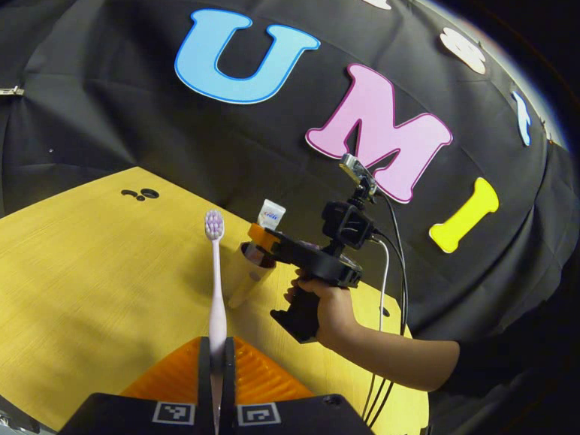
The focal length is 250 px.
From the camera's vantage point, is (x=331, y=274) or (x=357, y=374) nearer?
(x=331, y=274)

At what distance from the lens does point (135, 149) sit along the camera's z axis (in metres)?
0.60

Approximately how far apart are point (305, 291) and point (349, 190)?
1.436 ft

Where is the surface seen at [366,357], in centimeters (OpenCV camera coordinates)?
(10.6, 18.1, 23.4)

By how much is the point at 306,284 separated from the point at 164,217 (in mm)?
418

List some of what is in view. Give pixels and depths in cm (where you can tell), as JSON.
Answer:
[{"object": "cup", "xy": [249, 281], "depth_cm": 37.8}, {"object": "toothbrush", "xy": [216, 289]}, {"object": "yellow desktop", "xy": [56, 297], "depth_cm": 19.5}]

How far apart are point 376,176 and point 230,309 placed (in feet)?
1.72

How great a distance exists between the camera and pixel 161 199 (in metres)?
0.60

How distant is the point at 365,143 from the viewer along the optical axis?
0.59 metres

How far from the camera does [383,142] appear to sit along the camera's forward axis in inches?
22.96

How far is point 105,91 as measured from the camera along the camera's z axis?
45.7cm

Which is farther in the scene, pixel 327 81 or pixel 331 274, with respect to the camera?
pixel 327 81

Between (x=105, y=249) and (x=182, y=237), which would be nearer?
(x=105, y=249)

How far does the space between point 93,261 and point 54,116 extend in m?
0.54

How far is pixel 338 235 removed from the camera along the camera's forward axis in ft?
0.97

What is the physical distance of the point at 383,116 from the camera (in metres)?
0.55

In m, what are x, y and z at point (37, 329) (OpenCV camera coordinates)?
(-0.298, 0.159, 0.137)

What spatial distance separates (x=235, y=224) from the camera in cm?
68.9
